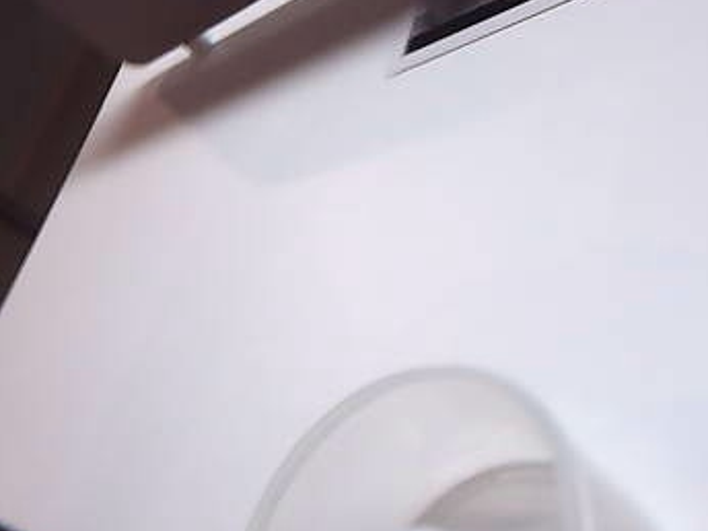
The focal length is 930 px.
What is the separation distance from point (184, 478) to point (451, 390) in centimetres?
25.2

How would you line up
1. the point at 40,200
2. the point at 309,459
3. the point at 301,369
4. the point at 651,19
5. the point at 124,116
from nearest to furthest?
the point at 309,459 → the point at 651,19 → the point at 301,369 → the point at 124,116 → the point at 40,200

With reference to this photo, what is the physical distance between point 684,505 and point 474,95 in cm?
29.8

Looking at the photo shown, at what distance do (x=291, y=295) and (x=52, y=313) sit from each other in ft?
1.143

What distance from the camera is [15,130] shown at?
315.9cm

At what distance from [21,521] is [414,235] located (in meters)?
0.370

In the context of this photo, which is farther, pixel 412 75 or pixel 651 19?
pixel 412 75

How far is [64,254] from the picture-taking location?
89.4cm

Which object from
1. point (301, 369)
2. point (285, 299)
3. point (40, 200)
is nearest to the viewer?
point (301, 369)

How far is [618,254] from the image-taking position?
41.5 cm

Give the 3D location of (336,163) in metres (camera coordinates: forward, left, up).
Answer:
(0.631, 0.012, 0.068)

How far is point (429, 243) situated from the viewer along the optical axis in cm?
51.4

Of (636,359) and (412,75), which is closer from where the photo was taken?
(636,359)

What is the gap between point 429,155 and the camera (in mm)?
559

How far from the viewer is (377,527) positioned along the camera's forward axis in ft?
1.316

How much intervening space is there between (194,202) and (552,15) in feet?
1.086

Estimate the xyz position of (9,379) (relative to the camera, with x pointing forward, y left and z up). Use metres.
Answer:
(0.830, 0.308, -0.102)

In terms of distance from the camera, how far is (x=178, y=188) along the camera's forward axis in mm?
792

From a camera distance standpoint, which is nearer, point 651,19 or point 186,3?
point 651,19

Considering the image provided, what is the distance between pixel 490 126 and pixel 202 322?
0.242 meters

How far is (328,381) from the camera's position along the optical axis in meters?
0.509

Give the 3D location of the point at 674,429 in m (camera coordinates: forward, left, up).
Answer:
(0.350, -0.120, -0.061)

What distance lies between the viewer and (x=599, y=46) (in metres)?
0.501
